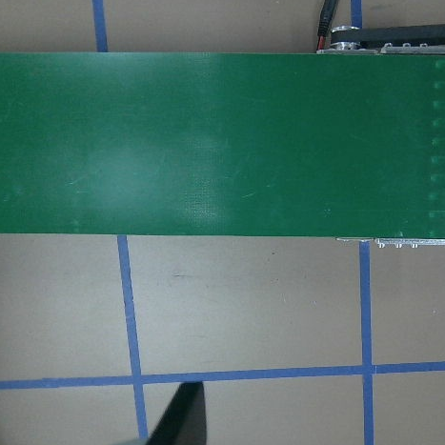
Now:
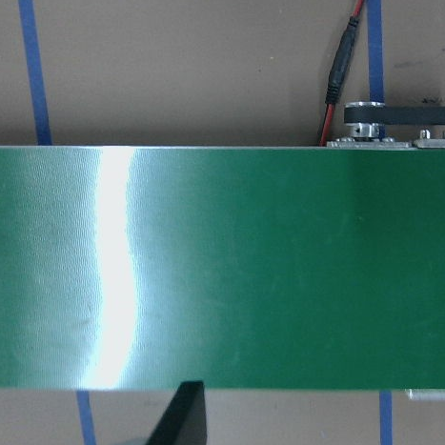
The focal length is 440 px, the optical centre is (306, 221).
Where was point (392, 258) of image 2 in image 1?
[363, 137]
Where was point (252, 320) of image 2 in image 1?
[260, 184]
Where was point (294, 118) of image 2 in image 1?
[295, 48]
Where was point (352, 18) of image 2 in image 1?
out of view
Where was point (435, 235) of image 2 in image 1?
[395, 119]
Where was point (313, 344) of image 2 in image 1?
[306, 203]
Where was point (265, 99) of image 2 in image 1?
[272, 33]
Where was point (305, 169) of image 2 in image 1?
[300, 69]
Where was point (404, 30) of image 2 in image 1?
out of view
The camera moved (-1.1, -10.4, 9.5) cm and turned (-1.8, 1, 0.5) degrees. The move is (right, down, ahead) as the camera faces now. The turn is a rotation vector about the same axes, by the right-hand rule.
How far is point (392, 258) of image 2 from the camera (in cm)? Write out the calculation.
Match in image 1: (363, 137)
Lens distortion: small
Without the rotation = (363, 137) rotated by (1.8, -1, -0.5) degrees = (355, 122)
Shift in y = 122 - 258 = -136 px
Pixels from centre = 122 - 221 = -99 px
Depth = (focal length · move down - pixels from centre · move ahead) / shift = (440 · (-10.4) - (-99) · 9.5) / (-136) = (-4576 - (-940.5)) / (-136) = -3635.5 / (-136) = 26.7 cm
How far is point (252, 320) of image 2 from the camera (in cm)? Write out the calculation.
Match in image 1: (260, 184)
Lens distortion: small
Without the rotation = (260, 184) rotated by (1.8, -1, -0.5) degrees = (252, 170)
Shift in y = 170 - 320 = -150 px
Pixels from centre = 170 - 221 = -51 px
Depth = (focal length · move down - pixels from centre · move ahead) / shift = (440 · (-10.4) - (-51) · 9.5) / (-150) = (-4576 - (-484.5)) / (-150) = -4091.5 / (-150) = 27.3 cm
